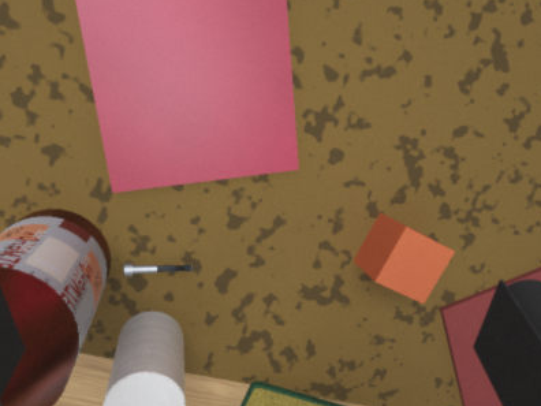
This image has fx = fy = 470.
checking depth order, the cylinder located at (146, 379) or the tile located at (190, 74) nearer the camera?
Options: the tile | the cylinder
the cylinder
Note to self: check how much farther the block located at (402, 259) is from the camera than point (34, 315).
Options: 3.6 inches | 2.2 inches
3.6 inches
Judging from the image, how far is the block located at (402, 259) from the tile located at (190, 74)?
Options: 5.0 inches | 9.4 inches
5.0 inches
